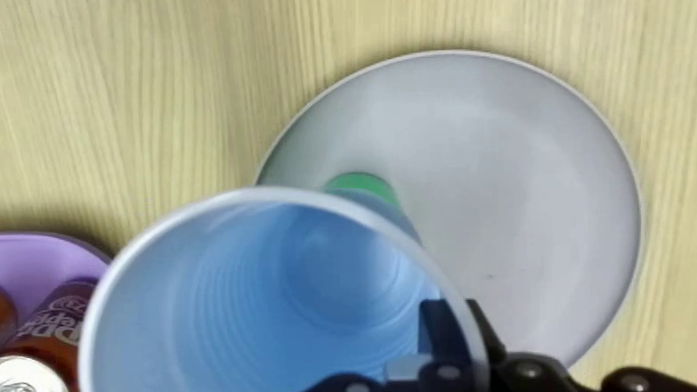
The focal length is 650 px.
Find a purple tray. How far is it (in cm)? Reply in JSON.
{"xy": [17, 259], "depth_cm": 46.9}
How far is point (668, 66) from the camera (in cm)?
39.2
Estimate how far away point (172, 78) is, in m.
0.41
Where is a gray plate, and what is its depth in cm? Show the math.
Pixel: (495, 152)
Opposite edges: (335, 83), (632, 277)
Size in the image = √((632 - 335)² + (277 - 83)²) = 355 px
True size ≈ 23.7 cm
Distance from the camera = focal length × true size / size in the image = 650 × 23.7 / 355 = 43.4 cm
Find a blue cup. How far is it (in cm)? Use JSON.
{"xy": [258, 297], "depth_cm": 23.8}
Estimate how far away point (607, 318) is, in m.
0.45
